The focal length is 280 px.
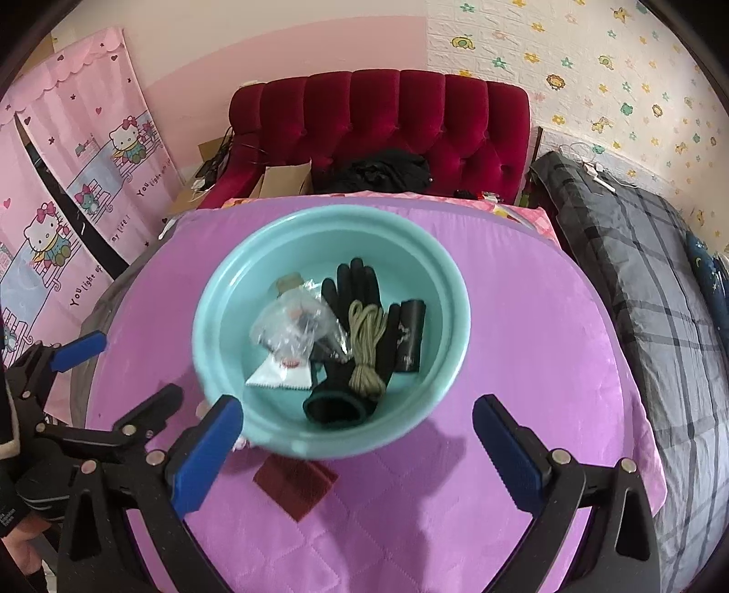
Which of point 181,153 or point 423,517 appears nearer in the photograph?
point 423,517

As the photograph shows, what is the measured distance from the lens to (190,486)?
0.202 ft

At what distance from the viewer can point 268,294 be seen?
1.115 ft

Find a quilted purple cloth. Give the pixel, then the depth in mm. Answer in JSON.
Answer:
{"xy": [524, 346], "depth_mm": 299}

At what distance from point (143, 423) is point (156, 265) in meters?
0.444

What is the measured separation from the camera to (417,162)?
871mm

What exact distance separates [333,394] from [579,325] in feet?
1.099

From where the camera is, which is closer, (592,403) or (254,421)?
(254,421)

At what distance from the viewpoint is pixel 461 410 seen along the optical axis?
276 mm

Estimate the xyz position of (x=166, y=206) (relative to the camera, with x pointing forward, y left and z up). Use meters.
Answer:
(1.197, 1.079, 0.613)

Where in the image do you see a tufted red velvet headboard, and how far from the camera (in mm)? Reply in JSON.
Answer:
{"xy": [382, 122], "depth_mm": 874}

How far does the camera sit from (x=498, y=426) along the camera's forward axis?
8.6 centimetres

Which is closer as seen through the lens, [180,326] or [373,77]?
[180,326]

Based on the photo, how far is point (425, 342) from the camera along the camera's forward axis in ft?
0.922

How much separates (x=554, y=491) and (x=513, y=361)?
0.274m

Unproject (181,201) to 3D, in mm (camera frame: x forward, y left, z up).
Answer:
(975, 785, 505)

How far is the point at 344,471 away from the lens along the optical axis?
0.848 feet

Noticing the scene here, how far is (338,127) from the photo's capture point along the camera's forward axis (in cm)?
90.2

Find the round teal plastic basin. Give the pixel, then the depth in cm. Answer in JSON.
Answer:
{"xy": [228, 291], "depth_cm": 29.0}

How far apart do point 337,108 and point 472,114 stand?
51.3 centimetres

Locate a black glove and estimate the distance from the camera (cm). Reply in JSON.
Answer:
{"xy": [359, 291], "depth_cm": 31.7}
